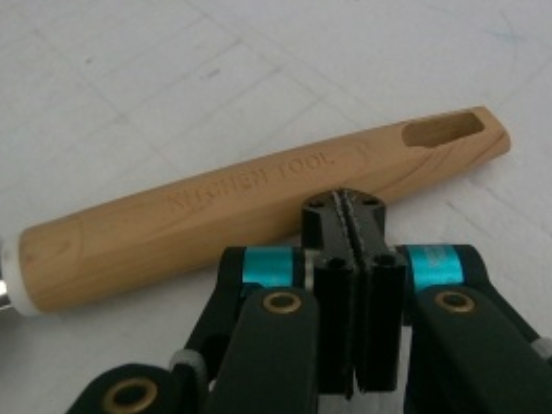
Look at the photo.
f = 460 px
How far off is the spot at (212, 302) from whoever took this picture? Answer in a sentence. The spot at (212, 302) sits about 0.075m away.
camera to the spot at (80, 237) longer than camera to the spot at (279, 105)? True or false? false
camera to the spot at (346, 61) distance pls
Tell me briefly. Maybe 0.146m.
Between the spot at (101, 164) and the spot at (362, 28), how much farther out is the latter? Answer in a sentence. That's about 0.023m.
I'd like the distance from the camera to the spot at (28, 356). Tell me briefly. Around 0.104m.
